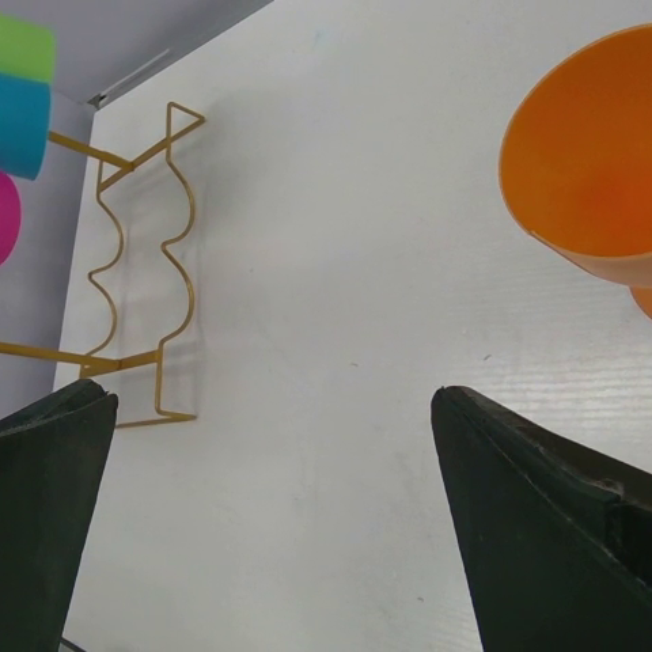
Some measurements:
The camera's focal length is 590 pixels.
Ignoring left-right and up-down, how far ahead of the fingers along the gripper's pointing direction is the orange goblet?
5.2 in.

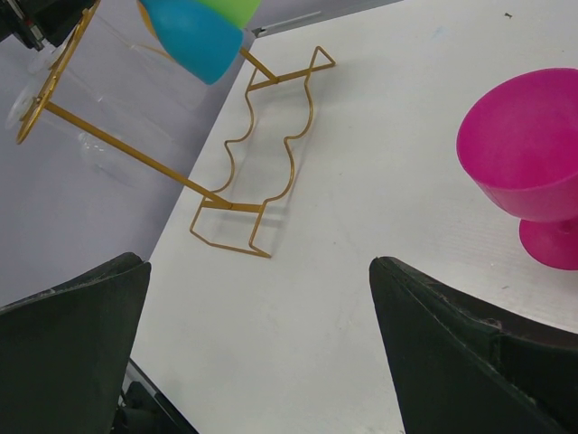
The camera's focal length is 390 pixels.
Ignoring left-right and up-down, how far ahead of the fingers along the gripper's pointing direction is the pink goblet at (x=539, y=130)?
5.5 in.

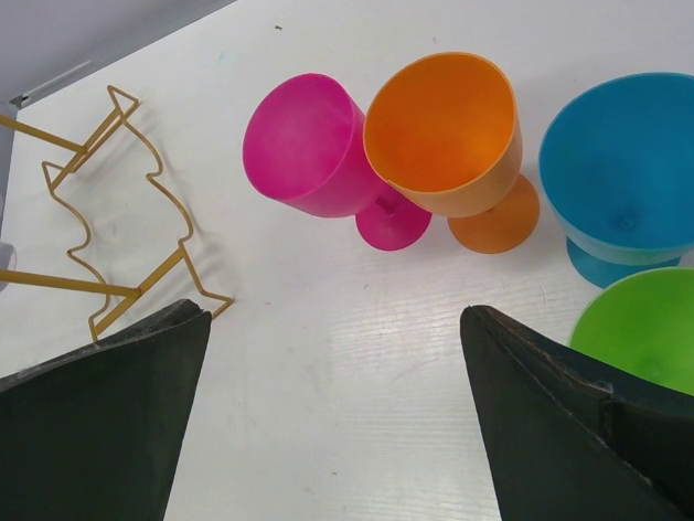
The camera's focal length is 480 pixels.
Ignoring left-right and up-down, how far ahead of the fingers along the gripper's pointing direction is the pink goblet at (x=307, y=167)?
7.6 in.

